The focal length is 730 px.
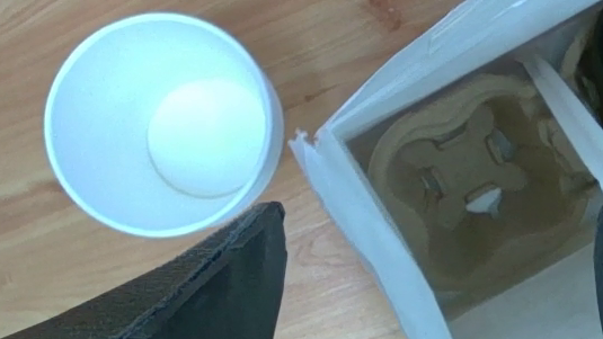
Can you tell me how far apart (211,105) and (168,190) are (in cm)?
4.8

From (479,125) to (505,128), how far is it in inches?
0.57

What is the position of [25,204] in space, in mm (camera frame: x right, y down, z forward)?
(-152, 19, 449)

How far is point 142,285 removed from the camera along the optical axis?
0.11 m

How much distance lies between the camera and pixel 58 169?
0.30 meters

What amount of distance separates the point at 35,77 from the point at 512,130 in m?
0.27

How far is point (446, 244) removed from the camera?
0.39 metres

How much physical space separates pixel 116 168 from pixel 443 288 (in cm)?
17.4

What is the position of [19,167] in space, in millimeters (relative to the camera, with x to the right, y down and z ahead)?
(-155, -2, 449)

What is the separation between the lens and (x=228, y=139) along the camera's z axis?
391 mm

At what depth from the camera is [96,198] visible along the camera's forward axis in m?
0.32

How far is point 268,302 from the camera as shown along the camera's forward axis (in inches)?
5.48

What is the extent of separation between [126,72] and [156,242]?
12.8 centimetres

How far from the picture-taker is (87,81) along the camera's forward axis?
0.32m

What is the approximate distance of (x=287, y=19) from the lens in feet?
1.42

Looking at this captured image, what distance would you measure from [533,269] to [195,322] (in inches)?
12.53

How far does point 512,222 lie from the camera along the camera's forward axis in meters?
0.39

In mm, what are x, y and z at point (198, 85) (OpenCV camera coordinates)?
(-50, -44, 389)
